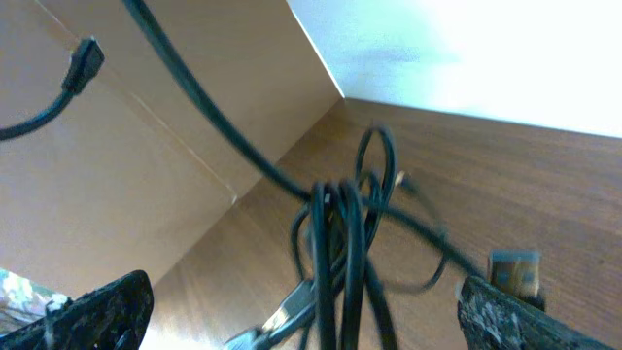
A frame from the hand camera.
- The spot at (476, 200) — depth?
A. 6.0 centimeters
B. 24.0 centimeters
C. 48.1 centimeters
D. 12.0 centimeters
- C. 48.1 centimeters
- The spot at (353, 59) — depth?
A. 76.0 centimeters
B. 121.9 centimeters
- A. 76.0 centimeters
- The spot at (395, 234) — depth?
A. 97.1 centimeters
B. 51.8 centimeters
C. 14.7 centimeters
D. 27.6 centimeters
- B. 51.8 centimeters
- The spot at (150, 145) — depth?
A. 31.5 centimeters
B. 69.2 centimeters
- B. 69.2 centimeters
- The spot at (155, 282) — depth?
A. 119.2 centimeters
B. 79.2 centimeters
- B. 79.2 centimeters
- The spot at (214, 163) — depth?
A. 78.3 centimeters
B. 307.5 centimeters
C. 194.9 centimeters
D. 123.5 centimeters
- A. 78.3 centimeters
